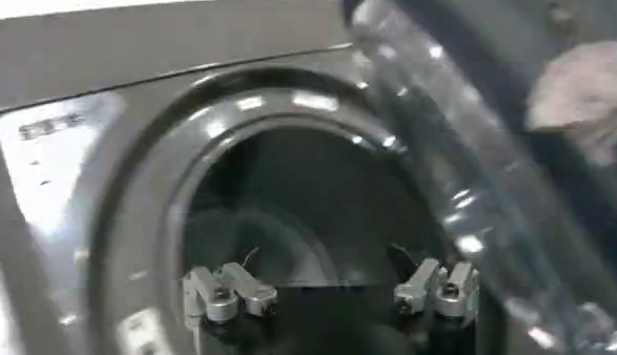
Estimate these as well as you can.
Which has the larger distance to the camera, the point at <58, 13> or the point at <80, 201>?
the point at <58, 13>
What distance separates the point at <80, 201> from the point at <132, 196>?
51 mm
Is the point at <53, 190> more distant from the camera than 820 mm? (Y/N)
N
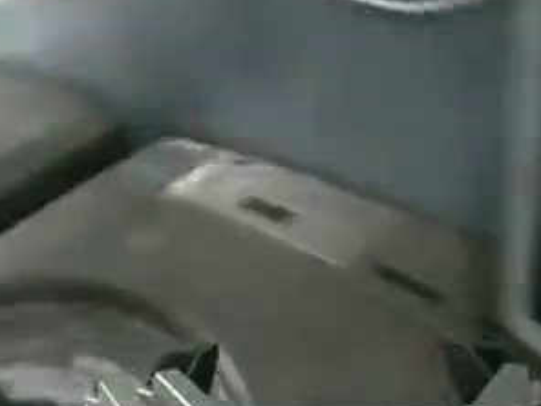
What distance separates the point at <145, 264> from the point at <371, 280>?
260 mm
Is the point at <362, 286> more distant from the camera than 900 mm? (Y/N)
N
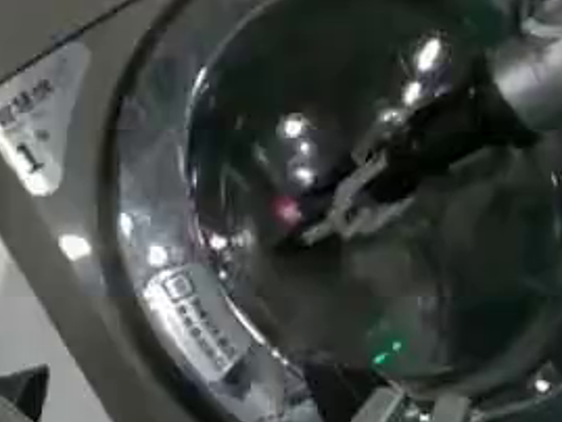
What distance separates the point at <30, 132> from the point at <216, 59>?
194 mm
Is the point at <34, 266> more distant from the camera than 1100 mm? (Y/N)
N
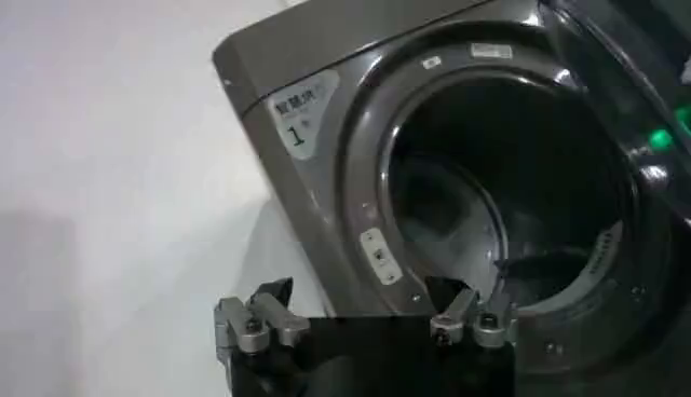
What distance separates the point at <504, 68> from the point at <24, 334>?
1488 mm
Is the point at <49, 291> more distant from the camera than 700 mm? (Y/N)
Y
